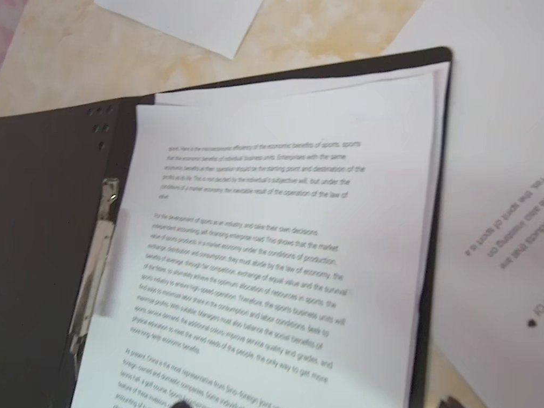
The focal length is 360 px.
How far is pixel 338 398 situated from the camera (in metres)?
0.159

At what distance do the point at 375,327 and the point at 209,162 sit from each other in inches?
5.60

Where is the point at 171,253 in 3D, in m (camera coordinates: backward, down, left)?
(-0.241, 0.030, 0.063)

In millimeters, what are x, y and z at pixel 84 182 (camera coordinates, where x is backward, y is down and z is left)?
(-316, -16, 151)

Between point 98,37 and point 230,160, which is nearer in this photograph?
point 230,160

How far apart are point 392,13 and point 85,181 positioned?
0.260m

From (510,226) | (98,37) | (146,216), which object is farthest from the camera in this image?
(98,37)

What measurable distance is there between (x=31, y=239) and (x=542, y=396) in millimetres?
377

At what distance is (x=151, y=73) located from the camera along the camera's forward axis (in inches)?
11.92

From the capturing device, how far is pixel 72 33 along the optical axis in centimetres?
40.0

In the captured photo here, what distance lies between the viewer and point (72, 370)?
0.267 metres

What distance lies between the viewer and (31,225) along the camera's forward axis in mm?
345

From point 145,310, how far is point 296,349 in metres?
0.113

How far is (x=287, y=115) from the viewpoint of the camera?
0.215 meters

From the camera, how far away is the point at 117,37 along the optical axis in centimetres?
34.7

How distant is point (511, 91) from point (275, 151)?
0.122 metres

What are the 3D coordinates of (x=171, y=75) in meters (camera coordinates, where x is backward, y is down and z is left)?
(-0.286, -0.090, 0.074)

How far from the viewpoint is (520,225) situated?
13.7 cm

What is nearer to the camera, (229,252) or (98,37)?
(229,252)

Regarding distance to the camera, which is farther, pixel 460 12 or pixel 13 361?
pixel 13 361

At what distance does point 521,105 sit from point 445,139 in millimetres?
33

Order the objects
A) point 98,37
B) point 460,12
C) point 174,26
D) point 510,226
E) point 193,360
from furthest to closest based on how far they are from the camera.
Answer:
point 98,37 → point 174,26 → point 193,360 → point 460,12 → point 510,226

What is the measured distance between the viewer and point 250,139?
0.743ft
